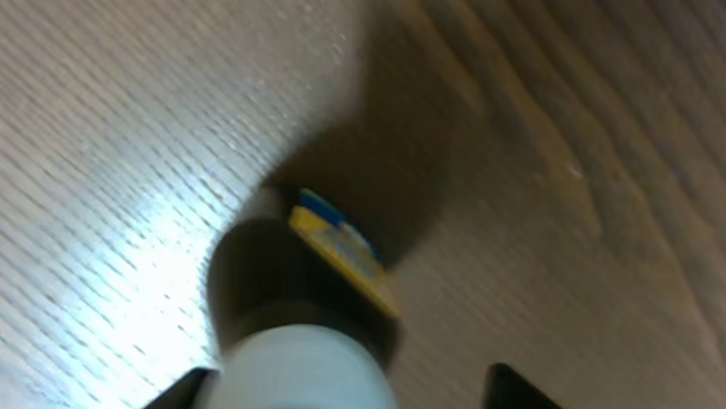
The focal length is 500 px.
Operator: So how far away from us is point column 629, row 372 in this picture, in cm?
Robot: 19.8 cm.
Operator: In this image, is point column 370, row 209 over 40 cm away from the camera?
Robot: Nope.
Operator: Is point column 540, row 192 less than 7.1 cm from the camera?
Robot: Nope.
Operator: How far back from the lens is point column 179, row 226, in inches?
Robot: 6.7 in.
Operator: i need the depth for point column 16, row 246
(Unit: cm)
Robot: 16.9 cm.
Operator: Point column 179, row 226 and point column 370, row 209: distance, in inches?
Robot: 2.6 in.
